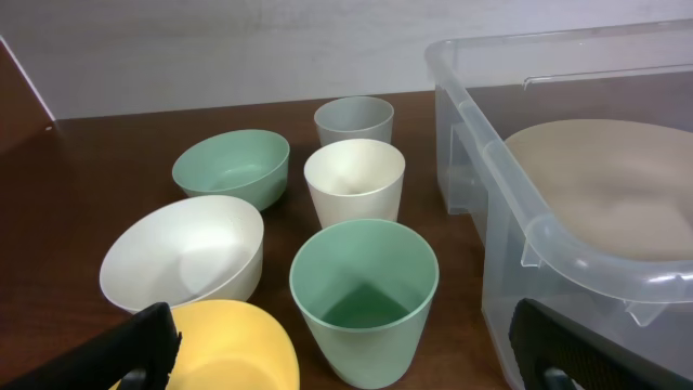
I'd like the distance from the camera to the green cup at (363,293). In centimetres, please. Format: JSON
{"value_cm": 24.5}
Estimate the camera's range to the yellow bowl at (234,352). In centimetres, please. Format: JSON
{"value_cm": 23.2}
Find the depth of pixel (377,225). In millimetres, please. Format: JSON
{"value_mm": 216}
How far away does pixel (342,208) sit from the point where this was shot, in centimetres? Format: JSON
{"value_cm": 24.8}
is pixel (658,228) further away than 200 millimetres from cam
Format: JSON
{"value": true}
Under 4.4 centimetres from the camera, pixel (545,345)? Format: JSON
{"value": false}
